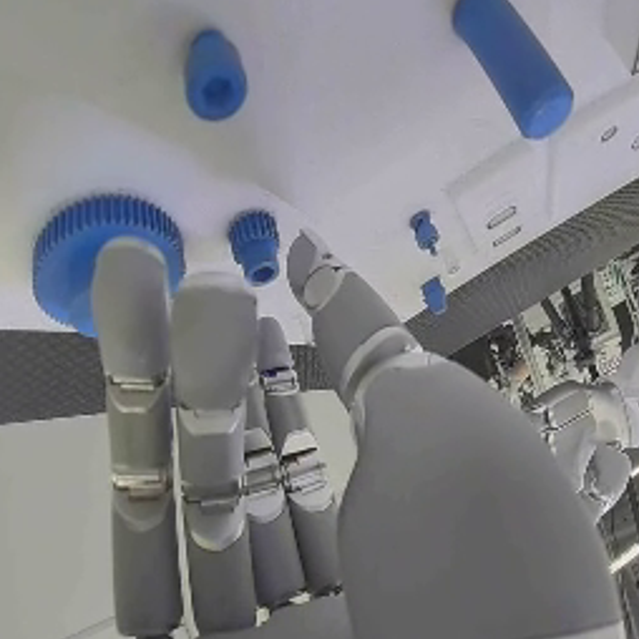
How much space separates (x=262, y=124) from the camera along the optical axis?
0.375ft

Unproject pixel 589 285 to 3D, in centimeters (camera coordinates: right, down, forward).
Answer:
(62.2, -9.0, 63.4)

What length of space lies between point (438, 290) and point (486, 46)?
0.739 feet

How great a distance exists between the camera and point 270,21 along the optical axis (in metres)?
0.084

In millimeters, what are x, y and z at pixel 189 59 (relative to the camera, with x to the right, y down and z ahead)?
(-32, -51, 73)

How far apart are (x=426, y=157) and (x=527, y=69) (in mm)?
89

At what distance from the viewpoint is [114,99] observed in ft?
0.275

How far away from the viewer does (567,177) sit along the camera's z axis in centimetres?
19.7

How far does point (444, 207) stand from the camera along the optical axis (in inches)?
7.89

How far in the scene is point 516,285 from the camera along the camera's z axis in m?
0.431

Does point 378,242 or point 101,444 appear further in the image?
point 101,444

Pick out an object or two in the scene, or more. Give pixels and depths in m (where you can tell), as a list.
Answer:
- small blue peg [257, 242]: 0.147 m
- blue gear [66, 265]
- blue cylinder [511, 54]: 0.071 m

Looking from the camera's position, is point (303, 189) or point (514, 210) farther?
point (514, 210)

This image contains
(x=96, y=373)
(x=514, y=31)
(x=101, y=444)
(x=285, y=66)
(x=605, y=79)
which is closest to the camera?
(x=514, y=31)

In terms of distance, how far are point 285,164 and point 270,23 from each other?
2.06 inches

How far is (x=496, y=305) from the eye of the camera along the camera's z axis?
0.489m

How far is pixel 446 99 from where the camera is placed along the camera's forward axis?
126 millimetres

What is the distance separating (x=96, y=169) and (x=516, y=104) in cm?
12.5
